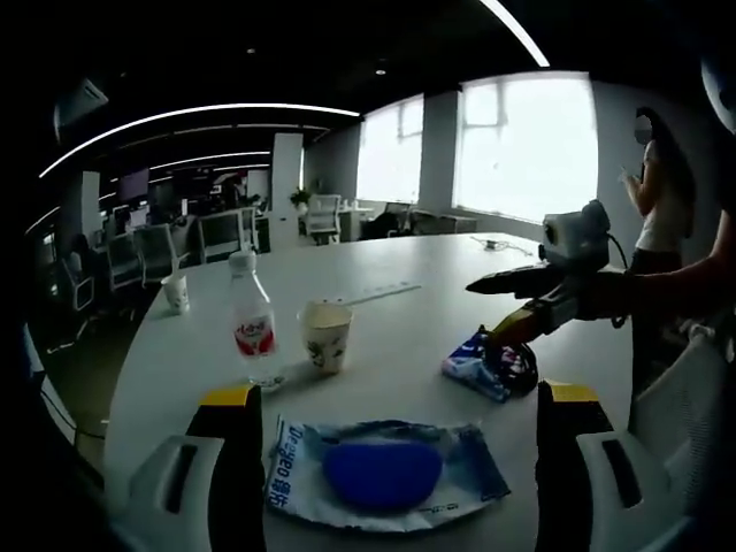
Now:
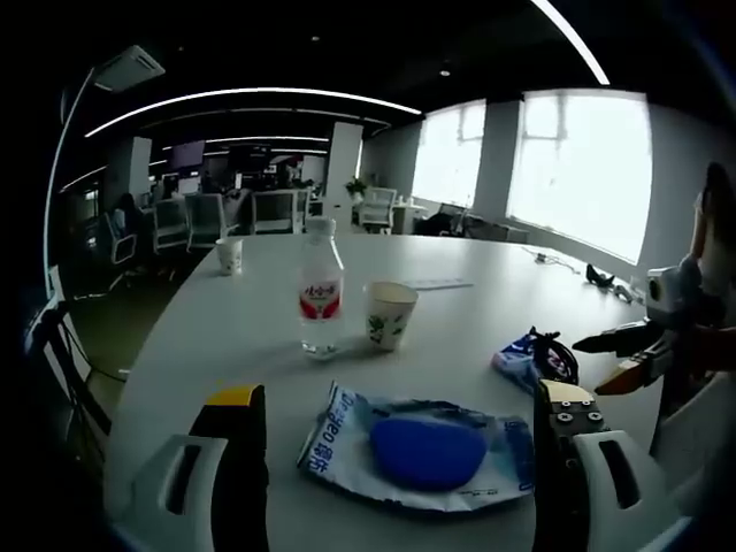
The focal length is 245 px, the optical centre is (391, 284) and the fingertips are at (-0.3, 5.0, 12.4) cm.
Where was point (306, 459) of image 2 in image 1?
[267, 495]
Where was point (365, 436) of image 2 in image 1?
[318, 466]
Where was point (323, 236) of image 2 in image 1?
[245, 272]
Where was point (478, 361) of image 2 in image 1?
[428, 370]
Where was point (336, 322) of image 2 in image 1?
[274, 355]
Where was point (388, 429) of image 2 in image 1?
[338, 457]
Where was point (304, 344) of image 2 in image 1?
[250, 379]
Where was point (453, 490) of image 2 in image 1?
[412, 509]
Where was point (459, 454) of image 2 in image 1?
[414, 472]
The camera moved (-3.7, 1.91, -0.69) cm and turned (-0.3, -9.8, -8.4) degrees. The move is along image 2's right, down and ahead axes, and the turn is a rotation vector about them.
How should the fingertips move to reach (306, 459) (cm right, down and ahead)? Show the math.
Match in image 1: (267, 495)
Lens distortion: too large to triangulate
Estimated depth ≈ 15.2 cm
Right of the camera ≈ -6.9 cm
Down from the camera ≈ 14.2 cm
Offset = (right, down, depth) - fingertips = (-6.9, 14.2, 15.2) - (-0.3, 5.0, 12.4) = (-6.6, 9.2, 2.8) cm
Between the fingers? no
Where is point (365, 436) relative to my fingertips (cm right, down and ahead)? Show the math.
Match in image 1: (318, 466)
Lens distortion: too large to triangulate
Estimated depth ≈ 19.1 cm
Right of the camera ≈ -2.4 cm
Down from the camera ≈ 13.9 cm
Offset = (right, down, depth) - fingertips = (-2.4, 13.9, 19.1) - (-0.3, 5.0, 12.4) = (-2.1, 8.9, 6.7) cm
Between the fingers? no
